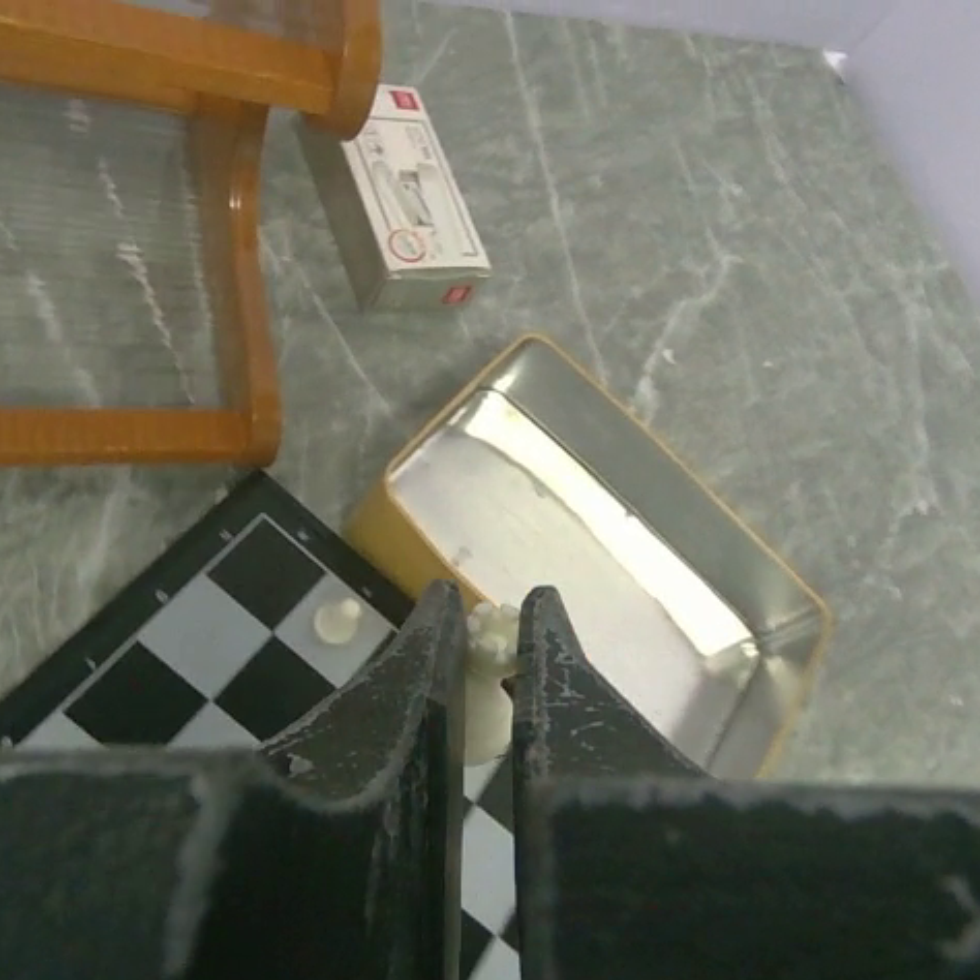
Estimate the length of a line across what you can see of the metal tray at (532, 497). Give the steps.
True size ≈ 20.1 cm
Opposite edges: (430, 424), (780, 734)
Apparent size = √((780 − 430)² + (734 − 424)²) = 468 px
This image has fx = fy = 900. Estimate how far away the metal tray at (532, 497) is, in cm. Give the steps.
Distance = focal length × true size / apparent size = 900 × 20.1 / 468 = 38.7 cm
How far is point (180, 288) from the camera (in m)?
0.368
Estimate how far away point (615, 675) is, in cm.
39.3
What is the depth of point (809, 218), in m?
0.629
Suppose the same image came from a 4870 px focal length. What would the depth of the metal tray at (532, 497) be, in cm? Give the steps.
Distance = focal length × true size / apparent size = 4870 × 20.1 / 468 = 209.2 cm
